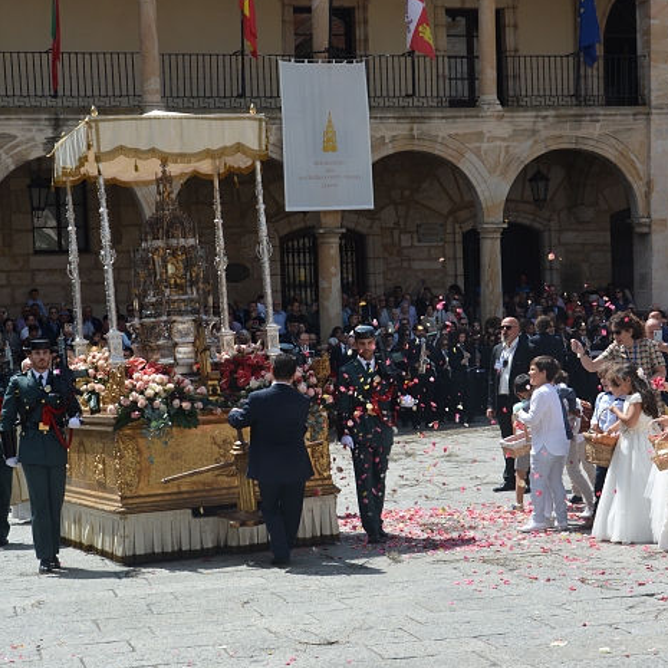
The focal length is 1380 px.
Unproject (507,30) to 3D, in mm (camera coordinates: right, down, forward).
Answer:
(3131, -5459, 24782)

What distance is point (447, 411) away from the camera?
745 inches

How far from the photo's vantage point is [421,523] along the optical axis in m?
10.8

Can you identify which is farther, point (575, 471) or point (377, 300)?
point (377, 300)

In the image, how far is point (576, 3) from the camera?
25.2 meters

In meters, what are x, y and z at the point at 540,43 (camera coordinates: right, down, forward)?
(3.77, -5.29, 25.09)

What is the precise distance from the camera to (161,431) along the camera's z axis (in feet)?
31.3

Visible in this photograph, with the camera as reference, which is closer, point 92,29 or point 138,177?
point 138,177

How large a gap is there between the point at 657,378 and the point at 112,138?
14.8 feet

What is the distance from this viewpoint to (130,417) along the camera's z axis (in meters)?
9.54

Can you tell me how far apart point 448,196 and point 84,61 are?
7.19 metres

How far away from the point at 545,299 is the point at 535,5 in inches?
236

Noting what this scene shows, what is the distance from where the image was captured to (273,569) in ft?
29.8

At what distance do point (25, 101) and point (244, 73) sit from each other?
374 centimetres

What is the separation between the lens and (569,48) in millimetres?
25277

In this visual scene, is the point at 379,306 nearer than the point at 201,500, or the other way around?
the point at 201,500

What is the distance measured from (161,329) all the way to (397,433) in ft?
23.6

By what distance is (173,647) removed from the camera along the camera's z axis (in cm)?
700

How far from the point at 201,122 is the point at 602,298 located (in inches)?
530

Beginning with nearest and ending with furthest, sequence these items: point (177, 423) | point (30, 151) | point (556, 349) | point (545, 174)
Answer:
point (177, 423) → point (556, 349) → point (30, 151) → point (545, 174)

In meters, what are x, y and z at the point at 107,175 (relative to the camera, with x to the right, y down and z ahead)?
(-2.11, -1.47, 12.78)

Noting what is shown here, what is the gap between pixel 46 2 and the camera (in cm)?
2229

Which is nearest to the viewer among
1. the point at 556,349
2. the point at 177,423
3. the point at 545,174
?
the point at 177,423
